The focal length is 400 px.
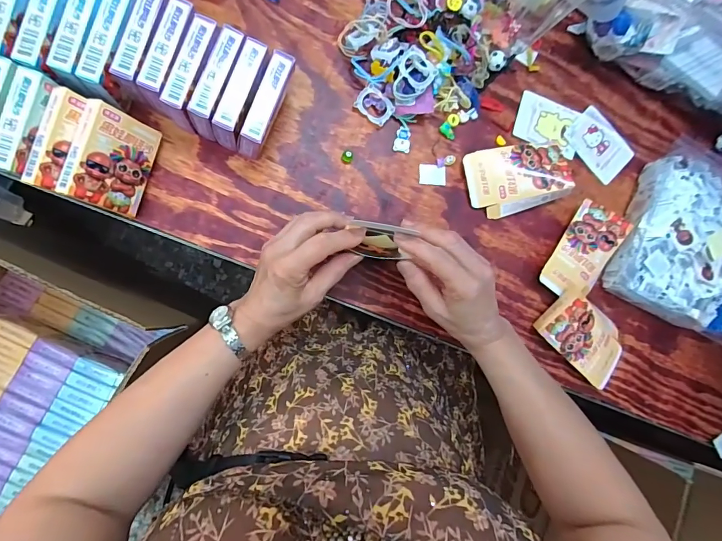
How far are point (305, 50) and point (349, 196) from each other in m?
0.175

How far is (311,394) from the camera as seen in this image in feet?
1.232

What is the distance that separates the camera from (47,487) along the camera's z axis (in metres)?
0.281

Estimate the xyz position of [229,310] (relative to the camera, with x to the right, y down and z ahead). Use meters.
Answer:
(-0.121, 0.037, 0.370)

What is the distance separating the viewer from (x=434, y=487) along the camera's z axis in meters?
0.246

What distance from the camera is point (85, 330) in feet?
2.275

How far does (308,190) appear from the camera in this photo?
18.01 inches

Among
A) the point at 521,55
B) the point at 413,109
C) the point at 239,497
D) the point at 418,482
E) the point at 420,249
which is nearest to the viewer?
the point at 239,497

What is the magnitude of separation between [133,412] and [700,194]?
0.664 meters

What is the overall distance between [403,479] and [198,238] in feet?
1.051

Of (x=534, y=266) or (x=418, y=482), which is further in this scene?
(x=534, y=266)

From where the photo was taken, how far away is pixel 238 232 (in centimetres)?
44.0

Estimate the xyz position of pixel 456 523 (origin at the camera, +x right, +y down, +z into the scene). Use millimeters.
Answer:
(54, 142, 225)

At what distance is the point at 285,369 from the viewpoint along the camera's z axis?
410 millimetres

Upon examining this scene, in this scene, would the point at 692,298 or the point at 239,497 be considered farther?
the point at 692,298

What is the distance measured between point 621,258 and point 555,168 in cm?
14.1

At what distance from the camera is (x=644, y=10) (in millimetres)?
483

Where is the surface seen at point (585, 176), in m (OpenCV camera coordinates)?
(0.295, -0.124, 0.529)

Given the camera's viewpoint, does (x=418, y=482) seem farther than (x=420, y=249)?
No

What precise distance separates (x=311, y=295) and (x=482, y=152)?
0.273 metres

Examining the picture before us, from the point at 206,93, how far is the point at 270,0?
16.4cm

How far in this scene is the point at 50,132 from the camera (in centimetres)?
35.8

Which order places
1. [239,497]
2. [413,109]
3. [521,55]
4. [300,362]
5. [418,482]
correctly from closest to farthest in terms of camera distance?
[239,497] < [418,482] < [300,362] < [413,109] < [521,55]
